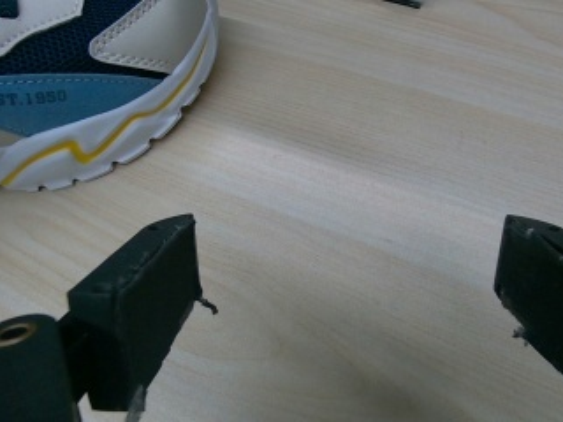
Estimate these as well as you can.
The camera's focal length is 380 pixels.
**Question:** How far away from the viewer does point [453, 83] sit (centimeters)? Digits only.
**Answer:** 17.2

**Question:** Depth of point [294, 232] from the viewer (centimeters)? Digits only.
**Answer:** 15.1

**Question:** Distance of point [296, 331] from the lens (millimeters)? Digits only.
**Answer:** 134

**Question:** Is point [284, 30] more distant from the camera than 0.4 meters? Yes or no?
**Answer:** No

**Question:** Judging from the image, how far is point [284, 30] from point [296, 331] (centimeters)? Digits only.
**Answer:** 15.3

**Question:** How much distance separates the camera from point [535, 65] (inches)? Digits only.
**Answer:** 6.7

